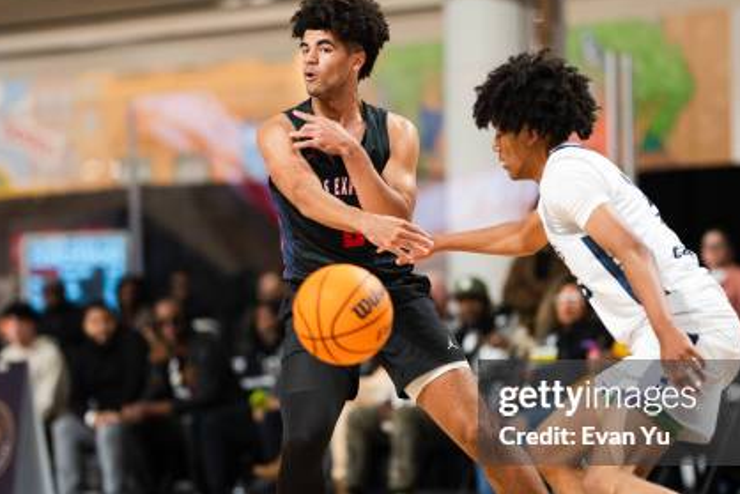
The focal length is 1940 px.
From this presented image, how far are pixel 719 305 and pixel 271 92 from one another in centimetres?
1412

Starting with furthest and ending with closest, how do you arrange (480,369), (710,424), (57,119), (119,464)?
1. (57,119)
2. (119,464)
3. (480,369)
4. (710,424)

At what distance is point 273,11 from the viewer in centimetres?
2148

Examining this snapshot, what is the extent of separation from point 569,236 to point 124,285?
11.0m

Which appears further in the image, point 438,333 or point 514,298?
point 514,298

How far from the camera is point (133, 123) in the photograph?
59.5 ft

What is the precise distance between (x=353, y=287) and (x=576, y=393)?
2.67 feet

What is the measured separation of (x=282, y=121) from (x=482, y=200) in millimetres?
8786

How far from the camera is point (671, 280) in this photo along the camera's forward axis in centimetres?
612

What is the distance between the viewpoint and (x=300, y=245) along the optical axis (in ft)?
22.9

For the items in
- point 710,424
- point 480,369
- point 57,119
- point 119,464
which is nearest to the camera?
point 710,424

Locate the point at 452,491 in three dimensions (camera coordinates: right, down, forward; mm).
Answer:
(614, 1822, 14411)

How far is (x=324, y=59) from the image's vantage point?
688 cm

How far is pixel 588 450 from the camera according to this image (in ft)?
20.7

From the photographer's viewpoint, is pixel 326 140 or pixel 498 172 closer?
pixel 326 140

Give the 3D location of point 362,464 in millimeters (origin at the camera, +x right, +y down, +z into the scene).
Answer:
(-60, 1625, 14428)

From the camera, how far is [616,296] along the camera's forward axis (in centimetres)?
615

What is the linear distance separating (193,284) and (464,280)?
12.7 feet

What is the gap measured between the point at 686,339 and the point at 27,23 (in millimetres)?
14503

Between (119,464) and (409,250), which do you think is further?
(119,464)

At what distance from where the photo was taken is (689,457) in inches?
504

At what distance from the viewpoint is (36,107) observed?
1926 centimetres

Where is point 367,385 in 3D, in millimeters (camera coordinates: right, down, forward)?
(-20, 1043, 14613)
